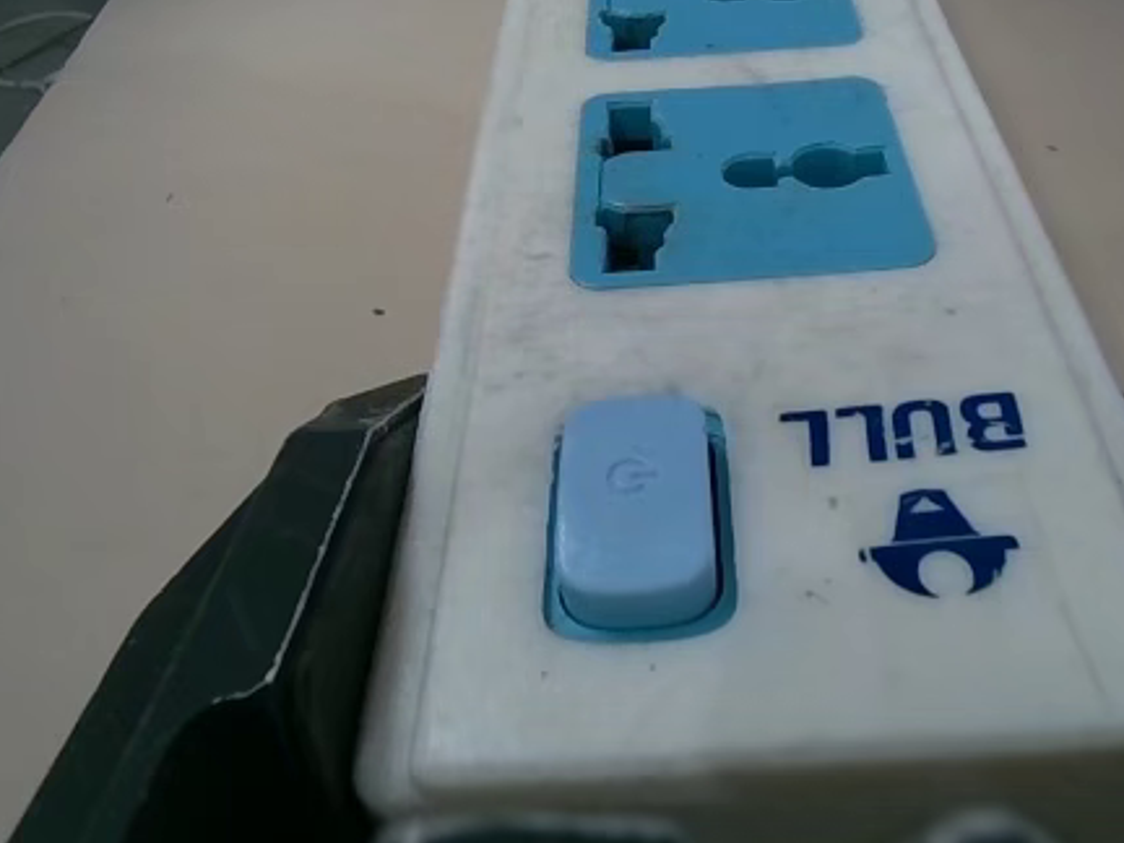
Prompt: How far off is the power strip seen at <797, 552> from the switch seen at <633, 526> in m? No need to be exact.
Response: 0.01 m

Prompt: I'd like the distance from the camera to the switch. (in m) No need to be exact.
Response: 0.07 m

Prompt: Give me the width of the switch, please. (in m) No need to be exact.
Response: 0.01 m

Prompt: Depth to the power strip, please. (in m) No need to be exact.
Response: 0.07 m

